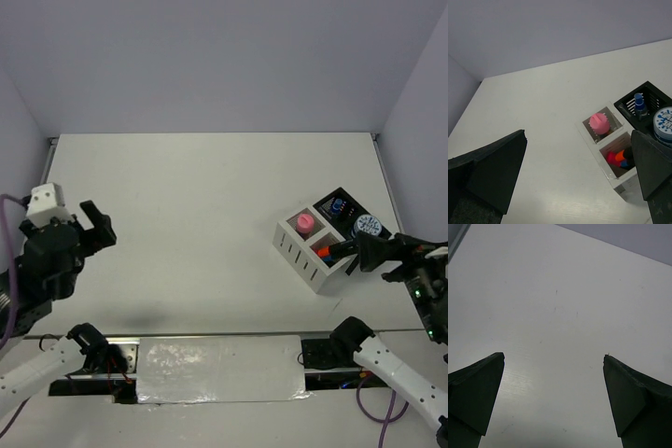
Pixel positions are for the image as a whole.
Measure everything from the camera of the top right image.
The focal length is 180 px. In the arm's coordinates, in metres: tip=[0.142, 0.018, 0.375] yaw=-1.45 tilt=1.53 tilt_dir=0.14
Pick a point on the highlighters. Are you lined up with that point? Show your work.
Highlighters: pixel (620, 158)
Where the gripper would land, going straight down: (639, 208)
Gap right in the picture ≈ -0.012 m
Gap up in the picture ≈ 0.083 m
Picture right, in the arm's axes = (cos(yaw), sin(yaw)) = (cos(-1.45), sin(-1.45)) = (0.121, -0.993)
Picture up, in the arm's axes = (-sin(yaw), cos(yaw)) = (0.993, 0.121)
Move = gap right × picture right + gap up × picture up = -0.012 × (0.121, -0.993) + 0.083 × (0.993, 0.121) = (0.081, 0.022) m
Target = tip + move = (0.142, 0.018) + (0.081, 0.022) = (0.223, 0.040) m
Length of the move = √(0.081² + 0.022²) = 0.084 m
Lined up (within 0.02 m)? 0.084 ≥ 0.02, so no
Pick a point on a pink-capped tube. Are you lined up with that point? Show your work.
Pink-capped tube: pixel (599, 122)
Where the gripper would land, going straight down: (639, 208)
Gap right in the picture ≈ -0.042 m
Gap up in the picture ≈ 0.152 m
Picture right, in the arm's axes = (cos(yaw), sin(yaw)) = (cos(-1.45), sin(-1.45)) = (0.121, -0.993)
Picture up, in the arm's axes = (-sin(yaw), cos(yaw)) = (0.993, 0.121)
Move = gap right × picture right + gap up × picture up = -0.042 × (0.121, -0.993) + 0.152 × (0.993, 0.121) = (0.146, 0.060) m
Target = tip + move = (0.142, 0.018) + (0.146, 0.060) = (0.288, 0.078) m
Length of the move = √(0.146² + 0.060²) = 0.158 m
Lined up (within 0.02 m)? 0.158 ≥ 0.02, so no
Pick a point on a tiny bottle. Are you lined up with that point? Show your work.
Tiny bottle: pixel (639, 100)
Where the gripper would land, going straight down: (639, 208)
Gap right in the picture ≈ 0.053 m
Gap up in the picture ≈ 0.196 m
Picture right, in the arm's axes = (cos(yaw), sin(yaw)) = (cos(-1.45), sin(-1.45)) = (0.121, -0.993)
Picture up, in the arm's axes = (-sin(yaw), cos(yaw)) = (0.993, 0.121)
Move = gap right × picture right + gap up × picture up = 0.053 × (0.121, -0.993) + 0.196 × (0.993, 0.121) = (0.201, -0.029) m
Target = tip + move = (0.142, 0.018) + (0.201, -0.029) = (0.343, -0.011) m
Length of the move = √(0.201² + (-0.029)²) = 0.203 m
Lined up (within 0.02 m)? 0.203 ≥ 0.02, so no
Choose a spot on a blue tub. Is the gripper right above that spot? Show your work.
Blue tub: pixel (671, 122)
Where the gripper would land, going straight down: (639, 208)
Gap right in the picture ≈ 0.100 m
Gap up in the picture ≈ 0.115 m
Picture right, in the arm's axes = (cos(yaw), sin(yaw)) = (cos(-1.45), sin(-1.45)) = (0.121, -0.993)
Picture up, in the arm's axes = (-sin(yaw), cos(yaw)) = (0.993, 0.121)
Move = gap right × picture right + gap up × picture up = 0.100 × (0.121, -0.993) + 0.115 × (0.993, 0.121) = (0.126, -0.085) m
Target = tip + move = (0.142, 0.018) + (0.126, -0.085) = (0.268, -0.067) m
Length of the move = √(0.126² + (-0.085)²) = 0.152 m
Lined up (within 0.02 m)? 0.152 ≥ 0.02, so no
